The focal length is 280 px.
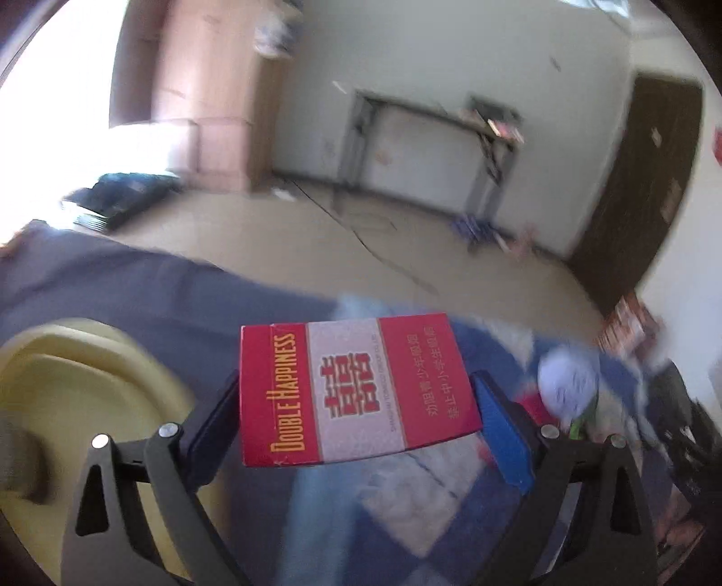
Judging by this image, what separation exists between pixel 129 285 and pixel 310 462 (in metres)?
0.282

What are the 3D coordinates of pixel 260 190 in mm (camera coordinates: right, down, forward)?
(-617, -679, 1632)

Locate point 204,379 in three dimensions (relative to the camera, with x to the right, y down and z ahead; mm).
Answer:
(-117, 65, 185)

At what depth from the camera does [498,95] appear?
1.316 m

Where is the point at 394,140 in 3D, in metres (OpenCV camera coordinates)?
(0.260, -1.047, 1.648)

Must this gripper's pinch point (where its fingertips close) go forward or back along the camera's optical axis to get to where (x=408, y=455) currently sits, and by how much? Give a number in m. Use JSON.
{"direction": "forward", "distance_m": 0.041}

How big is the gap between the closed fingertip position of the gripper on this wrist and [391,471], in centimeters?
9.4

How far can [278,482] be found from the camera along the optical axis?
0.481 ft

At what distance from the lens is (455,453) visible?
0.175 meters

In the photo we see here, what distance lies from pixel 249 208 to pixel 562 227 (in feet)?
7.701

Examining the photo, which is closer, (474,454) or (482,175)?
(474,454)

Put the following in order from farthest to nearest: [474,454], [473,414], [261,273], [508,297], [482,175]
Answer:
[482,175] > [508,297] > [261,273] > [474,454] > [473,414]

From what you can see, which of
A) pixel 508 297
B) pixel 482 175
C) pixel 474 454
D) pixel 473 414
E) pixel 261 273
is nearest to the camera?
pixel 473 414

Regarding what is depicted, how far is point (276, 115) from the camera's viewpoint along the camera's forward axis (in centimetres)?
156.7

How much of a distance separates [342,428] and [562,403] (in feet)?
0.513

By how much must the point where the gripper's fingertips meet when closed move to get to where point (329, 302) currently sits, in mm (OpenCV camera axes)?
(-25, -29, 140)

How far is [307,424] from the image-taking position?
0.276 ft

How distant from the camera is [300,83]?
1441 mm

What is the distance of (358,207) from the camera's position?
1.702m

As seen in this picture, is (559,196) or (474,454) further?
(559,196)

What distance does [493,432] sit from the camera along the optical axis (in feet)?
0.270

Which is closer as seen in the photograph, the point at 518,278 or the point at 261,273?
the point at 261,273

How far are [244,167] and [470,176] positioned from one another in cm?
150.0

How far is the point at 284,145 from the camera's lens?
173.5 centimetres

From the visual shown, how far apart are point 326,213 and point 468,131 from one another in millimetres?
1121

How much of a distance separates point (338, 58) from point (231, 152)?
3.088ft

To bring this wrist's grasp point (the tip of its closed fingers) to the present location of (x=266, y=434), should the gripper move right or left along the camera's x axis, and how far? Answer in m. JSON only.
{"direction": "left", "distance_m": 0.029}
